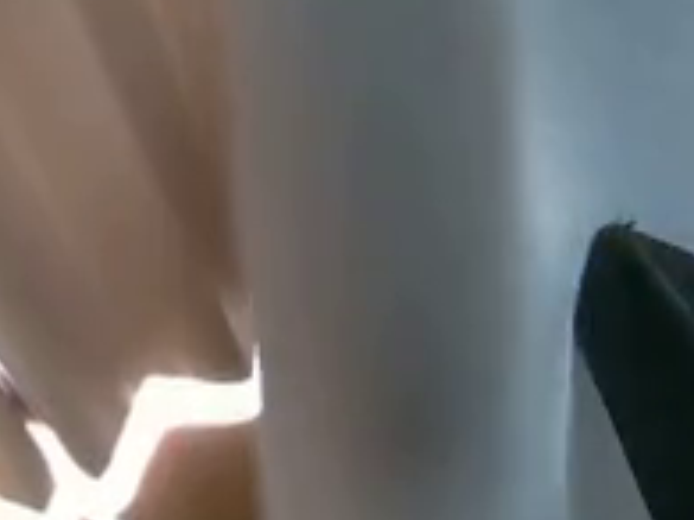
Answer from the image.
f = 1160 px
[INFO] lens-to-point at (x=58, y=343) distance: 40.9 in
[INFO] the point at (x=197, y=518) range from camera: 45.7 in
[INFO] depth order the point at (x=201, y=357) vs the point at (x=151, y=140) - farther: the point at (x=201, y=357)
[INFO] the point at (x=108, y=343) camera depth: 42.6 in
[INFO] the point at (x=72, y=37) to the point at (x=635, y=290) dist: 28.9 in
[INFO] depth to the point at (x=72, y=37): 32.7 in
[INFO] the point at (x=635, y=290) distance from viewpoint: 6.1 in
